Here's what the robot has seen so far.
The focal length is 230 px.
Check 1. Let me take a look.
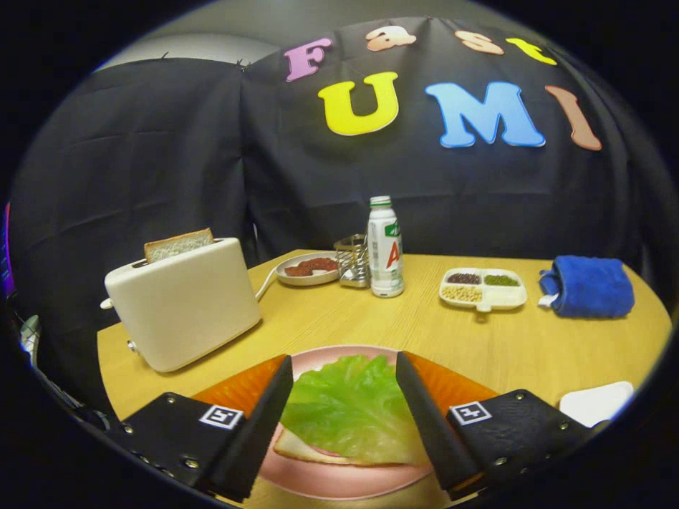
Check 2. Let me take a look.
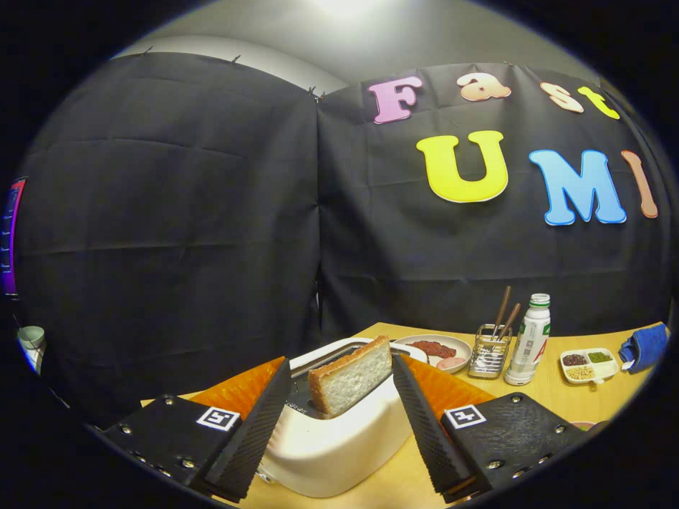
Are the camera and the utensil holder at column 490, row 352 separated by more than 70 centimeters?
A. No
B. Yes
A
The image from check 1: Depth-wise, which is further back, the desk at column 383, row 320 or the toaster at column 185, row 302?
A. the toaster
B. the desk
B
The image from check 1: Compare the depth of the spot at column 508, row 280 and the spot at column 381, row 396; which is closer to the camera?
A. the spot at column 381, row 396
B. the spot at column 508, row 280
A
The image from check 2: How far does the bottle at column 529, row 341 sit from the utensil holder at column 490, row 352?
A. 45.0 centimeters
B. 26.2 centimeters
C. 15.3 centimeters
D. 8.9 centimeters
D
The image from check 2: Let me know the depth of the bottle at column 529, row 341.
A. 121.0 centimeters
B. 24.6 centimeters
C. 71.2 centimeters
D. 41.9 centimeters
B
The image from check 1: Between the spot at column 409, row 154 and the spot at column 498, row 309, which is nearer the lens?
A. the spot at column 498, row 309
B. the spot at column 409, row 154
A
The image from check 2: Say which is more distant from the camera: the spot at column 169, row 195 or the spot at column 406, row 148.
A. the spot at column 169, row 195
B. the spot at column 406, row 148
B
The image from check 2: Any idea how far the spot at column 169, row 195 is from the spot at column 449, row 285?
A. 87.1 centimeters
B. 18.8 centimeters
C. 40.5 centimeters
A
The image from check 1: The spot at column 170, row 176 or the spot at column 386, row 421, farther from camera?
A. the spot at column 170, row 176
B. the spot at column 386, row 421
A
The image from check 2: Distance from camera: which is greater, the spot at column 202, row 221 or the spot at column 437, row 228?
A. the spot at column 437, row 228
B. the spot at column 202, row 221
A
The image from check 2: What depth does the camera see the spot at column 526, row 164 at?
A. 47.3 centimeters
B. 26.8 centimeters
A
